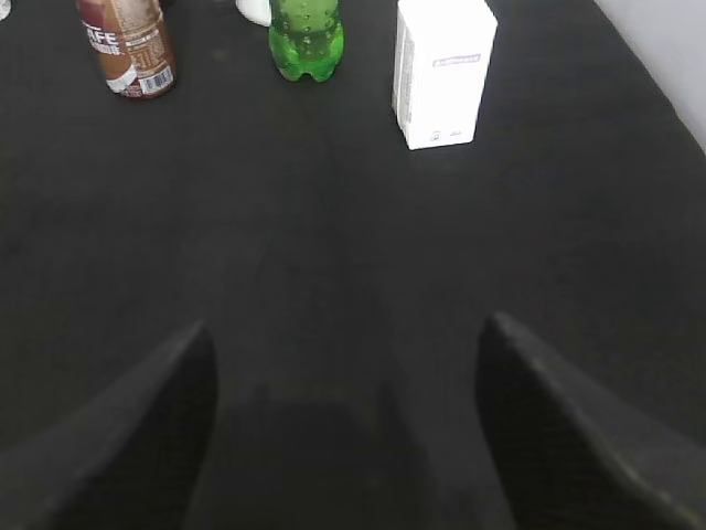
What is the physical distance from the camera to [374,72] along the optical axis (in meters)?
0.420

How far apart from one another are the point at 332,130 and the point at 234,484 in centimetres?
23.6

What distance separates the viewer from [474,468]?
0.811 feet

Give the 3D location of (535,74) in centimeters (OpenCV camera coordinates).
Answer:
(13.7, -13.0, 41.5)

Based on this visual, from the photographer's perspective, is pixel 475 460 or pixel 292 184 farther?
pixel 292 184

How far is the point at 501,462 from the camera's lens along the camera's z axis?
101 millimetres

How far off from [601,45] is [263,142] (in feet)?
0.922

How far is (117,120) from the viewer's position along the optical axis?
39.1 centimetres

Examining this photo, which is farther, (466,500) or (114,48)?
(114,48)

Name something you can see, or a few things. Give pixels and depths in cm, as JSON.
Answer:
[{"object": "green bottle", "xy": [307, 38], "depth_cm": 38.9}, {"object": "white box", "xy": [444, 69], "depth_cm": 32.4}]

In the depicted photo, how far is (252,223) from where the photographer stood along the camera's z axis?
334mm

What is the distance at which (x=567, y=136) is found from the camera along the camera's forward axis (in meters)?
0.374

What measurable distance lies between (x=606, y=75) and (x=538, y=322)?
0.749ft

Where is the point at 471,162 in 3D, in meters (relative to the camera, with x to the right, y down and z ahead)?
(0.077, -0.055, 0.362)

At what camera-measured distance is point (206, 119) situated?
391mm

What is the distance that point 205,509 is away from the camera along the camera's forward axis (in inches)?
9.41

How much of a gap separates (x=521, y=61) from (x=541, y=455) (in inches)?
15.60

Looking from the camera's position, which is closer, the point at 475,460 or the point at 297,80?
the point at 475,460
